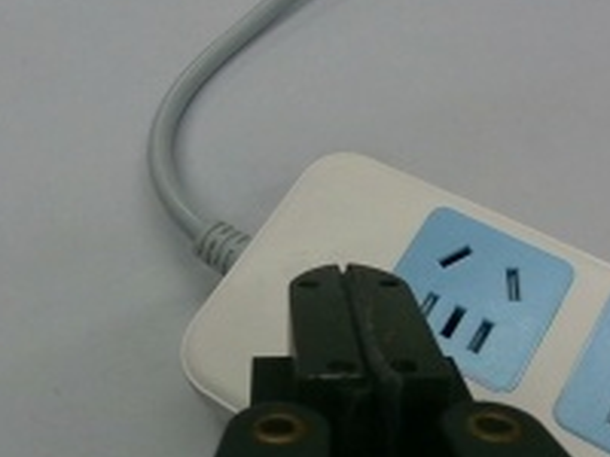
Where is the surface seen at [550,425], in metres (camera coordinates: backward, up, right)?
(-0.126, -0.038, 0.047)

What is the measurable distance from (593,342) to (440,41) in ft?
0.400

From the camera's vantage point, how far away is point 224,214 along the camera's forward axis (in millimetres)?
195

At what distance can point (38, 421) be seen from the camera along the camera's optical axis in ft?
0.554

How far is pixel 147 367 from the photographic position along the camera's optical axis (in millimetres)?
173

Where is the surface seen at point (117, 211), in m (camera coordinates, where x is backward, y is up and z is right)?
(-0.201, 0.005, -0.057)

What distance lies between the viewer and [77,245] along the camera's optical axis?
7.71 inches

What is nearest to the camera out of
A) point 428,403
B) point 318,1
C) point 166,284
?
point 428,403

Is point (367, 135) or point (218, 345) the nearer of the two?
point (218, 345)

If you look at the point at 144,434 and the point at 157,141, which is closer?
the point at 144,434

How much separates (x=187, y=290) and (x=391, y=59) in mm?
101

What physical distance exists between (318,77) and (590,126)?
8.4cm

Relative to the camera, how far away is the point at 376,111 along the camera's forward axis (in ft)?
0.684

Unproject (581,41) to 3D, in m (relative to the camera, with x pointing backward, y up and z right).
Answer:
(-0.214, 0.059, 0.087)

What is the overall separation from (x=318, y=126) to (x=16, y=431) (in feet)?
0.403

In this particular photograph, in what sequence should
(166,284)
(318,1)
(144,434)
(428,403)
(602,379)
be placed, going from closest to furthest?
1. (428,403)
2. (602,379)
3. (144,434)
4. (166,284)
5. (318,1)

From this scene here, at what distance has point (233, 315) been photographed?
14.7 cm

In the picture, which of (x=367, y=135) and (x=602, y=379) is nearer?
(x=602, y=379)

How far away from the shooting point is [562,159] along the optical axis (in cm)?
19.2

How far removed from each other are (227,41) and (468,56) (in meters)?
0.079

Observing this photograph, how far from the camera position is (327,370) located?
8.1 cm

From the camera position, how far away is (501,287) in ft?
0.464

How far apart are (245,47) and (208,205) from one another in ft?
0.211
